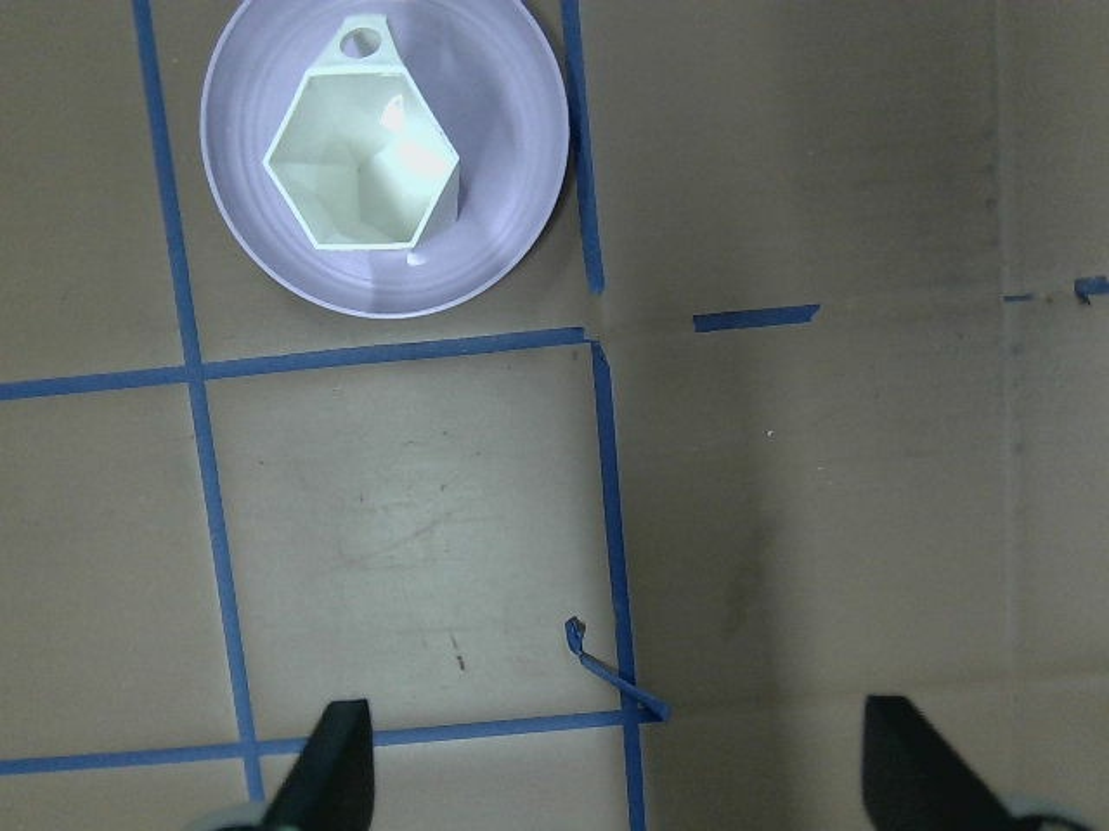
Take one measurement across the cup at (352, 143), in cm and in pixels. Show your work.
Real span ≈ 10.2 cm
Edges: (312, 67), (406, 246)
Span in pixels = √((406 − 312)² + (246 − 67)²) = 202 px
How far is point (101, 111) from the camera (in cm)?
45.4
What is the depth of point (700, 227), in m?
0.461
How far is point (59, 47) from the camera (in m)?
0.450
